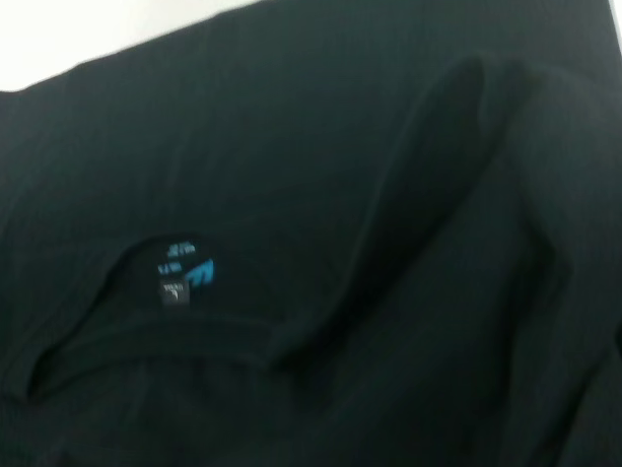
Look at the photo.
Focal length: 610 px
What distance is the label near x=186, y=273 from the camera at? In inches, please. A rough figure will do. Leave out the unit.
13

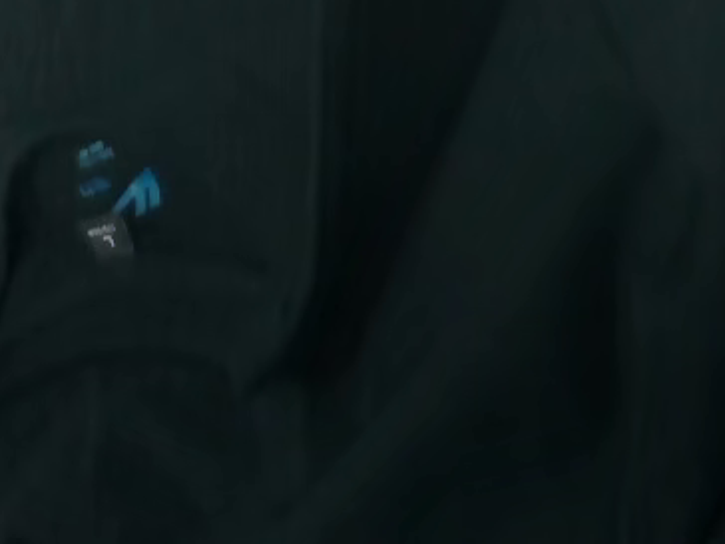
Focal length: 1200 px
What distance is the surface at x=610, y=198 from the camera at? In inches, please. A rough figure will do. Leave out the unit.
12

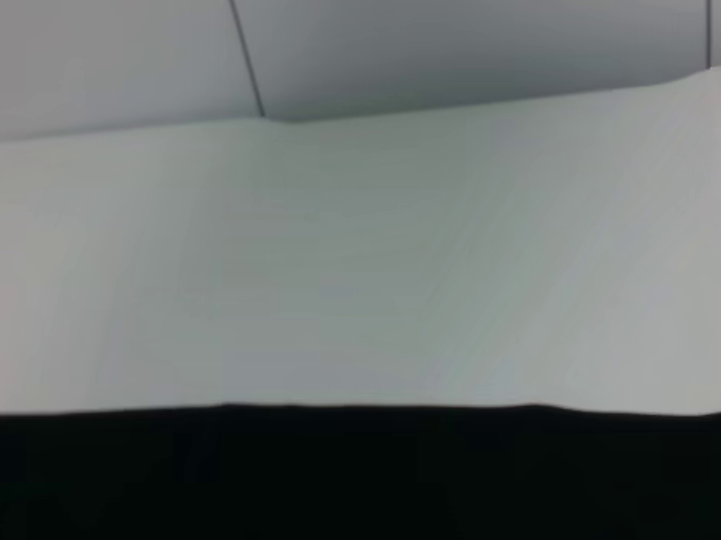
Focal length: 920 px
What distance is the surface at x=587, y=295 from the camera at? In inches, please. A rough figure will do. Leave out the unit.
21

